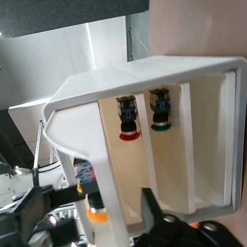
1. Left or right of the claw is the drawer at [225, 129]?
Hmm, right.
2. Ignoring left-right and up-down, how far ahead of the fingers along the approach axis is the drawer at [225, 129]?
16.6 centimeters forward.
